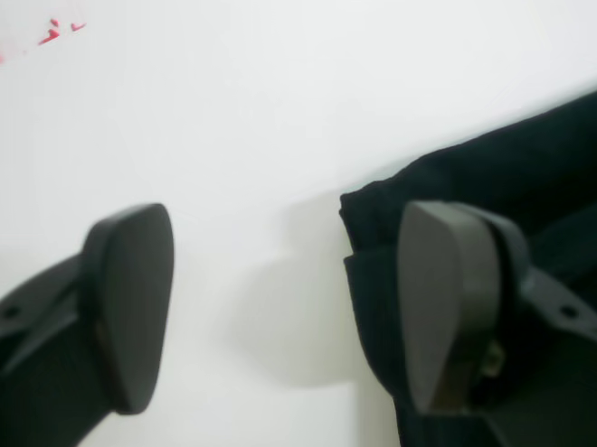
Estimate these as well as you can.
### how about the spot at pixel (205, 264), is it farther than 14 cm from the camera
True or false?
True.

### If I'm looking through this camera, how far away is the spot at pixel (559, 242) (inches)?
7.2 in.

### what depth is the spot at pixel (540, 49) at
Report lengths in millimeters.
178 mm.

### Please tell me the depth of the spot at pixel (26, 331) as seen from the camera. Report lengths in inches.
2.9 in.

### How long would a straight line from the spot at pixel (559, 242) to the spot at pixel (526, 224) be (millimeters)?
13 mm.

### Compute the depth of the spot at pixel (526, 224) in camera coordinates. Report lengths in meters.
0.185 m.

